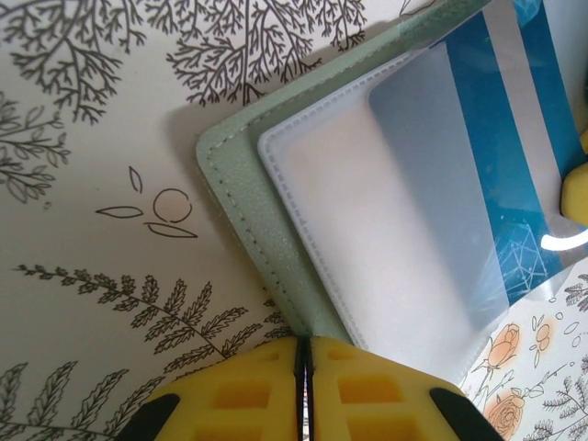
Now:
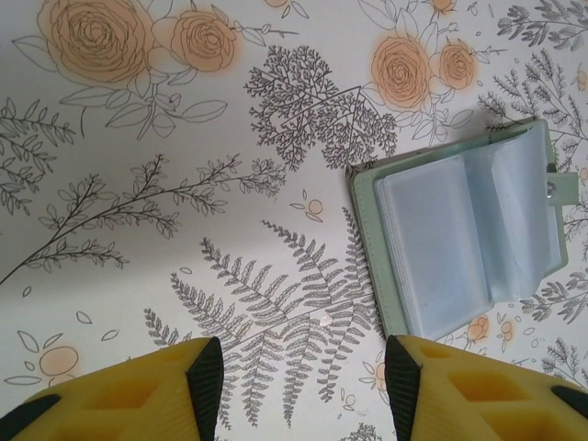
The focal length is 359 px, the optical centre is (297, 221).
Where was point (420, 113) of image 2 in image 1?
out of view
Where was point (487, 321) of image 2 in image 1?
[517, 332]
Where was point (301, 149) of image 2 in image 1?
[102, 56]
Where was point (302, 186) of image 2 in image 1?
[125, 159]
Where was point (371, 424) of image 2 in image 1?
out of view
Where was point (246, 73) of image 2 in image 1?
out of view
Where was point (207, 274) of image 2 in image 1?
out of view
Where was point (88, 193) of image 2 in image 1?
out of view
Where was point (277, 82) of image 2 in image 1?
out of view
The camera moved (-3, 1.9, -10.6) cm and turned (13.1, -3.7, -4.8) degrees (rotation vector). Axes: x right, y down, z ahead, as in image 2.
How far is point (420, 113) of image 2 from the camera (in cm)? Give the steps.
In image 1: out of view, so can't triangulate
Depth by eye ≈ 20.2 cm
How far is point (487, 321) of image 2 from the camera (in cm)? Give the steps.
In image 1: (517, 332)
Lens distortion: small
Without the rotation = (517, 332) rotated by (-13.1, 3.7, 4.8) degrees = (563, 462)
Parallax in y = 462 - 321 = 141 px
Pixels from centre = 462 - 221 = 241 px
Depth = (focal length * move down - pixels from centre * move ahead) / parallax = (359 * 1.9 - 241 * (-10.6)) / 141 = (682.1 - (-2554.6)) / 141 = 3236.7 / 141 = 23.0 cm
